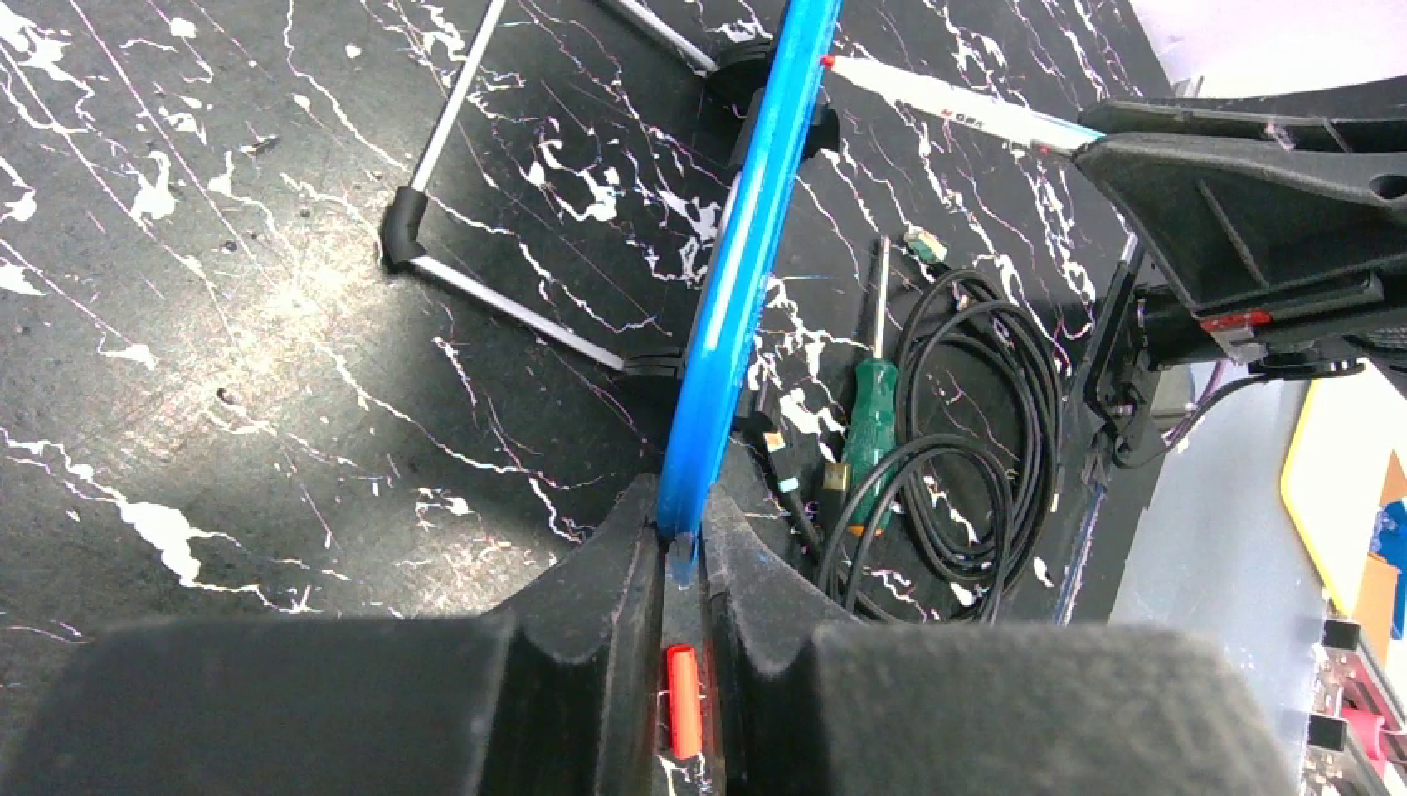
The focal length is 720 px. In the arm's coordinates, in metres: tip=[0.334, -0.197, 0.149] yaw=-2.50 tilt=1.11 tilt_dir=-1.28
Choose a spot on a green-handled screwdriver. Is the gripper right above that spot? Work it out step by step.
Green-handled screwdriver: at (876, 373)
Spot straight below the gripper: (475, 492)
Gap right in the picture: about 0.192 m
Gap up in the picture: about 0.060 m
Picture right, in the arm's axes = (cos(yaw), sin(yaw)) = (cos(-2.50), sin(-2.50)) = (-0.801, -0.598)
Picture up, in the arm's axes = (-sin(yaw), cos(yaw)) = (0.598, -0.801)
Move = gap right * picture right + gap up * picture up = 0.192 * (-0.801, -0.598) + 0.060 * (0.598, -0.801) = (-0.118, -0.163) m
Target = tip + move = (0.334, -0.197) + (-0.118, -0.163) = (0.216, -0.360) m
Distance to move = sqrt((-0.118)^2 + (-0.163)^2) = 0.201 m
Lined up (within 0.02 m)? 0.201 >= 0.02, so no
